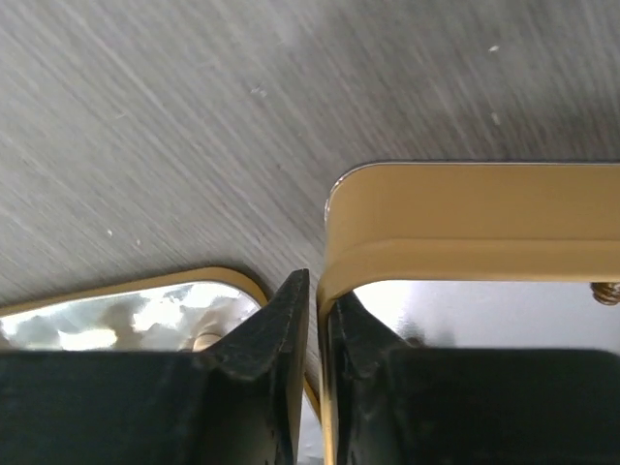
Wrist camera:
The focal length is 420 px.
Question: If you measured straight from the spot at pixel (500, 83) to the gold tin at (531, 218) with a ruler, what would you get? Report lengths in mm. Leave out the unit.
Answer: 43

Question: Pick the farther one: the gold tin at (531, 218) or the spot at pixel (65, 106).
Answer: spot at pixel (65, 106)

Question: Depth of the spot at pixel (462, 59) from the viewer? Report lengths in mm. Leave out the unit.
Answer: 123

